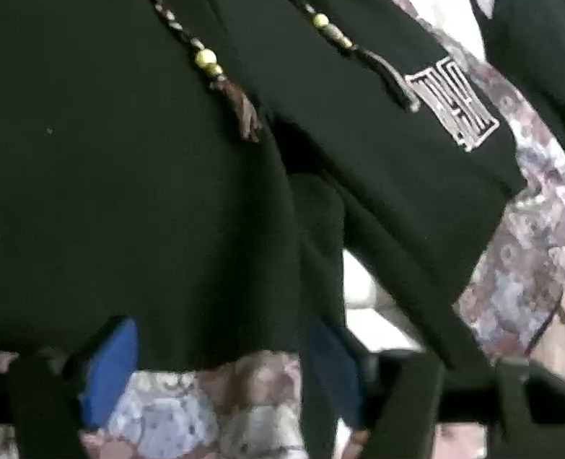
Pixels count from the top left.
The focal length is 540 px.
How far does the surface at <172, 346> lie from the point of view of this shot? 21.9 cm
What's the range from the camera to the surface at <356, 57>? 39.5 cm
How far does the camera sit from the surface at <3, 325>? 17.8 cm
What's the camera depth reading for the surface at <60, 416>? 7.5 cm
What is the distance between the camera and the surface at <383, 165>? 34.4 cm
